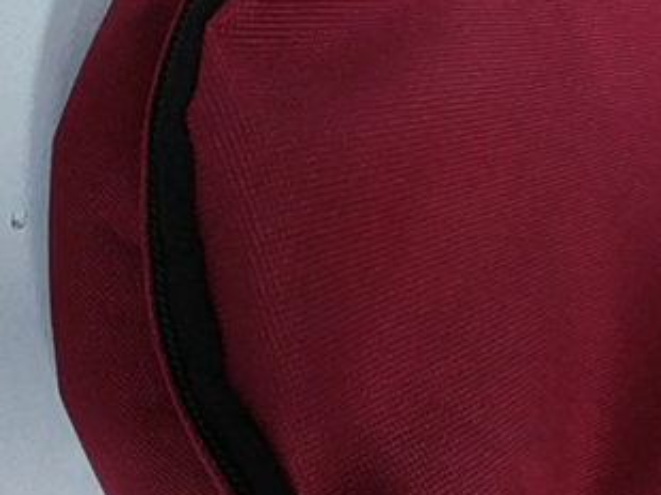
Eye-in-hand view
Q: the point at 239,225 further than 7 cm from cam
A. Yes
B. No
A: A
